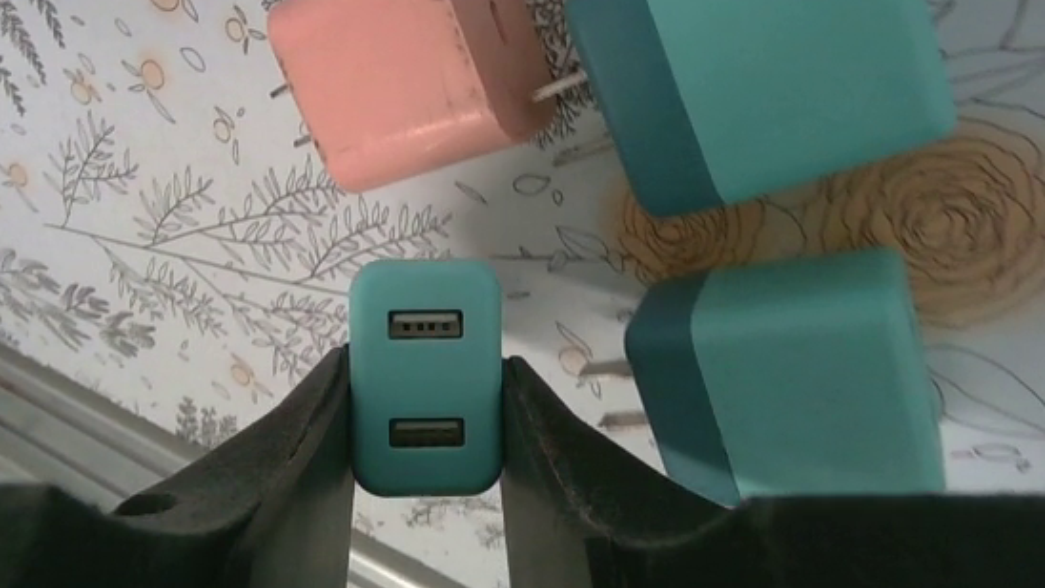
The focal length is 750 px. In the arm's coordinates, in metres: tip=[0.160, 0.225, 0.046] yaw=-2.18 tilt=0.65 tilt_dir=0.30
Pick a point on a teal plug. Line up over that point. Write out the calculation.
Teal plug: at (424, 373)
Going straight down, the gripper lands at: (511, 293)
Gap right in the image ≈ 0.009 m (measured parallel to the ground, though from here the point appears left of the landing spot)
Gap up in the image ≈ 0.012 m (measured parallel to the ground, though from here the point appears below the landing spot)
Image right, in the arm's axes = (cos(yaw), sin(yaw)) = (cos(-2.18), sin(-2.18)) = (-0.572, -0.820)
Image up, in the arm's axes = (-sin(yaw), cos(yaw)) = (0.820, -0.572)
Move = gap right * image right + gap up * image up = 0.009 * (-0.572, -0.820) + 0.012 * (0.820, -0.572) = (0.005, -0.014) m
Target = tip + move = (0.160, 0.225) + (0.005, -0.014) = (0.165, 0.211) m
Length of the move = sqrt(0.005^2 + (-0.014)^2) = 0.015 m
Lined up to begin with (within 0.02 m)? 0.015 < 0.02, so yes
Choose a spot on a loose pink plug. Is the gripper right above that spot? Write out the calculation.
Loose pink plug: at (407, 48)
Going straight down, the gripper lands at: (511, 293)
Gap right in the image ≈ -0.009 m
Gap up in the image ≈ 0.060 m
Image right, in the arm's axes = (cos(yaw), sin(yaw)) = (cos(-2.18), sin(-2.18)) = (-0.572, -0.820)
Image up, in the arm's axes = (-sin(yaw), cos(yaw)) = (0.820, -0.572)
Move = gap right * image right + gap up * image up = -0.009 * (-0.572, -0.820) + 0.060 * (0.820, -0.572) = (0.054, -0.027) m
Target = tip + move = (0.160, 0.225) + (0.054, -0.027) = (0.214, 0.198) m
Length of the move = sqrt(0.054^2 + (-0.027)^2) = 0.060 m
Lined up (within 0.02 m)? 0.060 >= 0.02, so no
